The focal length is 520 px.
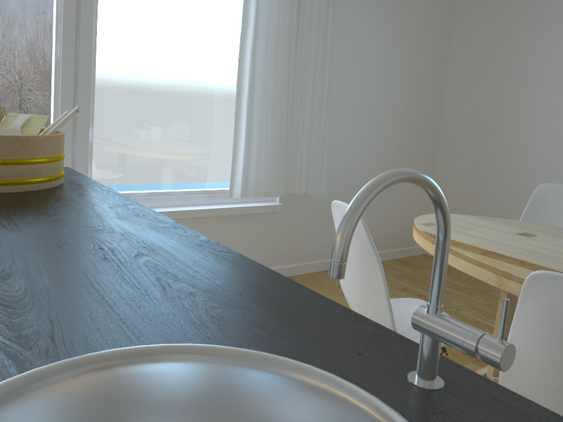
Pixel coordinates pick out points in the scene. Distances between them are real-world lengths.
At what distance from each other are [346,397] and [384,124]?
379 centimetres

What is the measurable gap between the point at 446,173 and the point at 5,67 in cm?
345

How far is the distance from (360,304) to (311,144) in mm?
1938

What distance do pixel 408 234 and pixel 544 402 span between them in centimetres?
333

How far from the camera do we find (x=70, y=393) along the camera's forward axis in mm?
501

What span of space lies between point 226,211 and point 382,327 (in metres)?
2.72

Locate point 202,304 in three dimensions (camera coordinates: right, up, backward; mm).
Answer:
(-101, -119, -679)

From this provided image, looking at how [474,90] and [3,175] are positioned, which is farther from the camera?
[474,90]

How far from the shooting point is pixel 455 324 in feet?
1.62

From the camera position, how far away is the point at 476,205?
431 cm

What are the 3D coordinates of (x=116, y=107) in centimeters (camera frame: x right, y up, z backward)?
(-93, 58, -291)

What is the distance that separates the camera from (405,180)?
17.6 inches

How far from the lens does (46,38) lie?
2616 millimetres

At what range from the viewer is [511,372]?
1360 mm

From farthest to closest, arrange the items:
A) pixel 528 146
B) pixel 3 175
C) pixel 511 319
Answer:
pixel 528 146 → pixel 511 319 → pixel 3 175

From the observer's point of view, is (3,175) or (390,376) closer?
(390,376)

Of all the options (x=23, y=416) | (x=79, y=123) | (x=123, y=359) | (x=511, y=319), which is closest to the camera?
(x=23, y=416)

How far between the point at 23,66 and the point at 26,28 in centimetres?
19

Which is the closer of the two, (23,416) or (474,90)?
(23,416)

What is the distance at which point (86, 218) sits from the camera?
3.49 feet

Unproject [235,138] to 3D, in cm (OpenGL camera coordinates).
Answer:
(-29, 46, -327)

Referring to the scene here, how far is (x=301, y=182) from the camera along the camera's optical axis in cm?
357

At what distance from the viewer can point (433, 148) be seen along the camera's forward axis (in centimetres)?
454
